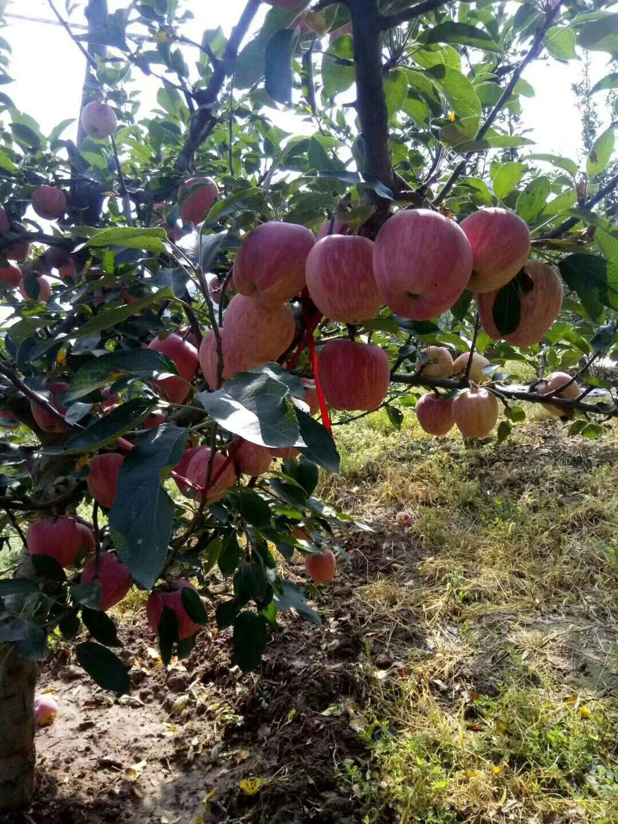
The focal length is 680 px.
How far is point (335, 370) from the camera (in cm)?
65.5
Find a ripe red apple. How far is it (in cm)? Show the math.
Pixel: (421, 263)
Edges: (421, 209), (421, 320)
Size in pixels = 320 - 209 = 111 px
True size: about 8.0 cm
Depth = focal length * true size / size in pixels = 680 * 8.0 / 111 = 49.0 cm
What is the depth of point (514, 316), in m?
0.564
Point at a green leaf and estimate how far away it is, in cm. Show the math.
Pixel: (146, 503)
Edges: (136, 580), (157, 427)
Size in pixels = sqrt((157 - 136)^2 + (580 - 427)^2) = 154 px
True size: about 9.8 cm
Depth = focal length * true size / size in pixels = 680 * 9.8 / 154 = 43.3 cm
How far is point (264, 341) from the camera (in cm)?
57.9
